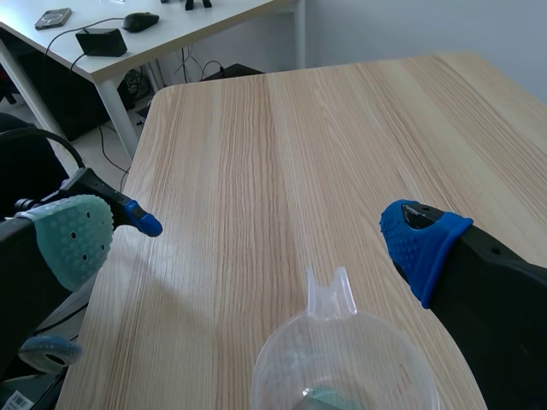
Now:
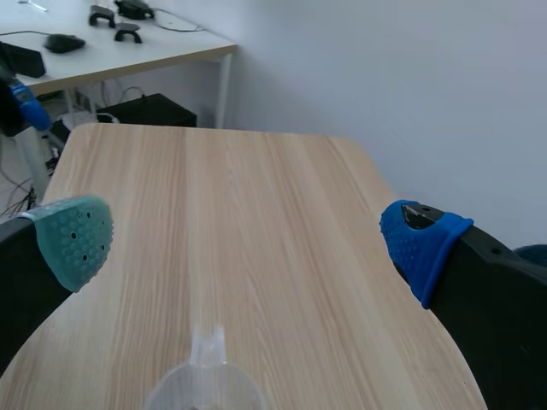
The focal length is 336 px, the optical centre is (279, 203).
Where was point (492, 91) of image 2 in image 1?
out of view
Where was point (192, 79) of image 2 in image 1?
[268, 40]
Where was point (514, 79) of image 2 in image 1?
out of view
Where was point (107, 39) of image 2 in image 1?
[179, 11]
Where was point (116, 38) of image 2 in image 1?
[187, 8]
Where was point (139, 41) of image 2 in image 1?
[209, 5]
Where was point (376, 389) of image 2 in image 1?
out of view
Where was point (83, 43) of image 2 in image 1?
[157, 17]
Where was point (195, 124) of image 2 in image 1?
hidden
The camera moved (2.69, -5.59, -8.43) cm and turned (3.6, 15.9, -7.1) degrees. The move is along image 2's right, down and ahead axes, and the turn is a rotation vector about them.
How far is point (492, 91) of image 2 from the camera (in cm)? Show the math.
In image 1: out of view, so can't triangulate
Estimated depth ≈ 62.1 cm
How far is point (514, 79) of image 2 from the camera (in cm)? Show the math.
In image 1: out of view, so can't triangulate
Estimated depth ≈ 59.1 cm
